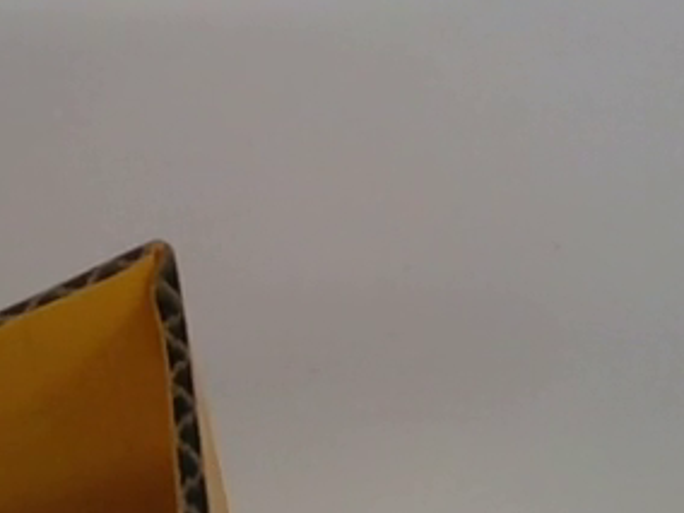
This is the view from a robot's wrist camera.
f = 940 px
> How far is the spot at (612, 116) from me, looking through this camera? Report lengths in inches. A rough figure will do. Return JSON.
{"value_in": 13}
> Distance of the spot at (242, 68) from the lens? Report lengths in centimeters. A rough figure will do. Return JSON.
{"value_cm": 31}
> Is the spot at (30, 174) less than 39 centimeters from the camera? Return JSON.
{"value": true}
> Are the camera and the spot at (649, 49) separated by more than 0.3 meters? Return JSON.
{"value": true}
